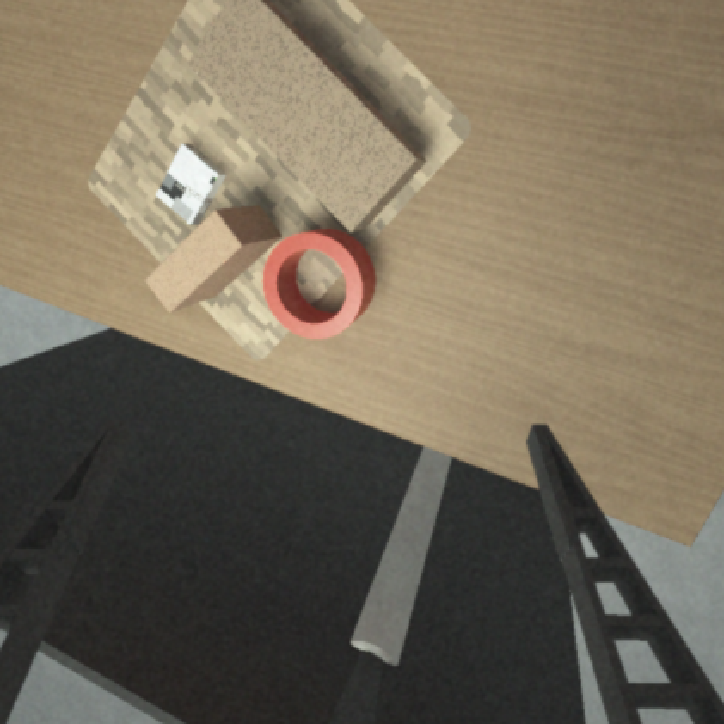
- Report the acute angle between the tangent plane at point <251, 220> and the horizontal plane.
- 90 degrees
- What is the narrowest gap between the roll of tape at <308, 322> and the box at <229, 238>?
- 0.014 meters
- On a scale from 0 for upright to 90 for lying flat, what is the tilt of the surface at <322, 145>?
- 90 degrees
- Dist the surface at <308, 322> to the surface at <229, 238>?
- 0.114 meters
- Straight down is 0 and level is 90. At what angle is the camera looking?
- 26 degrees
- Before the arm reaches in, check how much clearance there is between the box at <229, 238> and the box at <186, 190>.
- 0.033 meters
